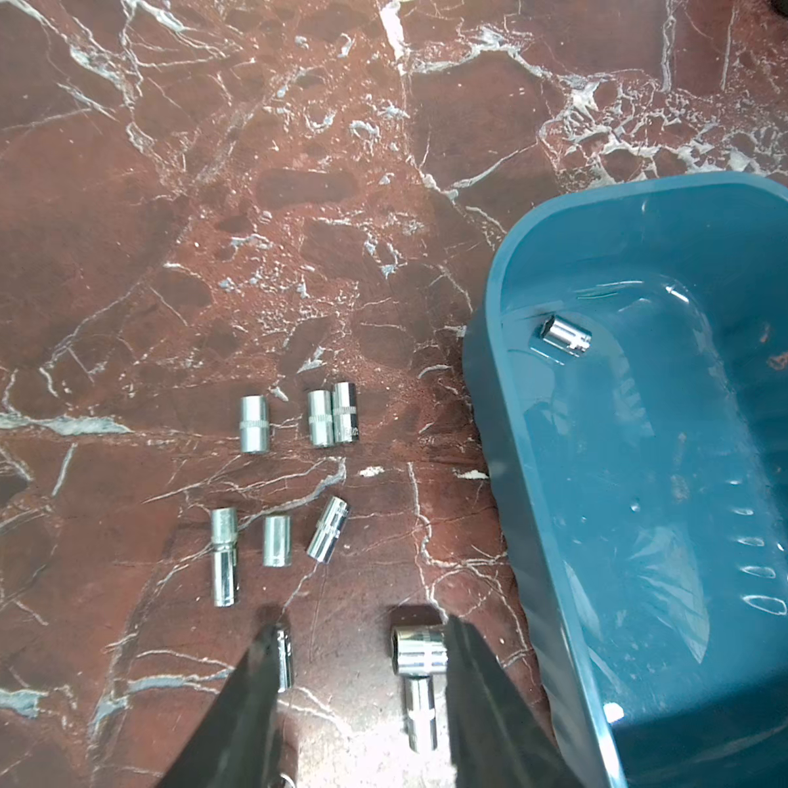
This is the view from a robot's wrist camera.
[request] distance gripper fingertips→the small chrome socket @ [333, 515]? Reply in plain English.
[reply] That's about 98 mm.
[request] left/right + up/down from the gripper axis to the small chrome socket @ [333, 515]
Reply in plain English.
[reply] You'd move 14 mm left and 43 mm down.
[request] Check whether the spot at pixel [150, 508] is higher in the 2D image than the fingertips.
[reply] Yes.
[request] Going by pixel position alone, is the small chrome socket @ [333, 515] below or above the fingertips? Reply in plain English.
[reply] In the image, the small chrome socket @ [333, 515] is above the fingertips.
